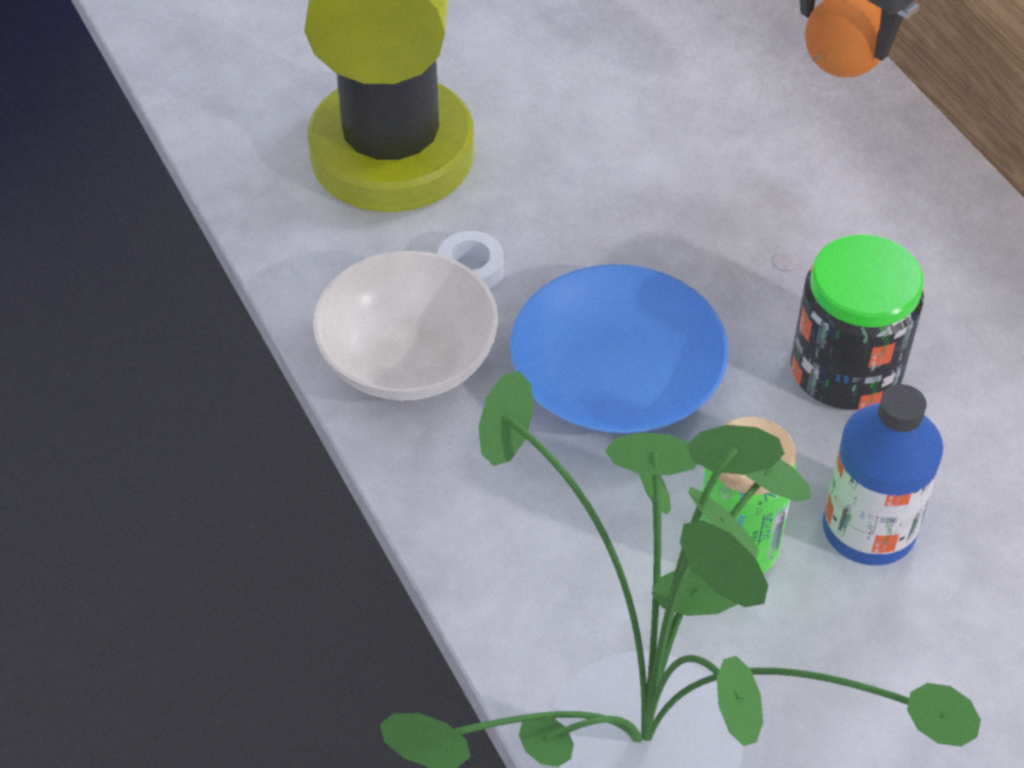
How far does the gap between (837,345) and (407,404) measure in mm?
324

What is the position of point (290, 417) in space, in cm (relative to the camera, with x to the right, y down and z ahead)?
(-27.1, 4.1, 223.8)

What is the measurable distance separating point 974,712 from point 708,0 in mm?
905

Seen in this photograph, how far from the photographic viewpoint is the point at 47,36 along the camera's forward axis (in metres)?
2.671

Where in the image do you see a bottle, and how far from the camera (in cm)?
(883, 478), 121.9 cm

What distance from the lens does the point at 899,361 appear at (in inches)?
53.07

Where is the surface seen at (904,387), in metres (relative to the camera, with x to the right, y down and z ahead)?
(0.260, 0.002, 1.212)

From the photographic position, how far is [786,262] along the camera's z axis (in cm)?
147.5

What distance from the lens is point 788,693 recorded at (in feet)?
4.051

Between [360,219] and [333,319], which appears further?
[360,219]

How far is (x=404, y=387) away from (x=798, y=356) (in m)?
0.299

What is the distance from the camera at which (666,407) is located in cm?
137.5

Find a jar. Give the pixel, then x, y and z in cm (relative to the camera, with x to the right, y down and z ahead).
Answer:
(857,321), at (24.6, -4.5, 130.3)

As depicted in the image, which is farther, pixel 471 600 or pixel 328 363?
pixel 328 363

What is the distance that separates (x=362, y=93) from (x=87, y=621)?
866mm

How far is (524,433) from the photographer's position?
96.9cm

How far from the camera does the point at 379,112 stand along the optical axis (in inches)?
57.44

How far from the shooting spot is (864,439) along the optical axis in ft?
4.013

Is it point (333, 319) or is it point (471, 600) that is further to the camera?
point (333, 319)
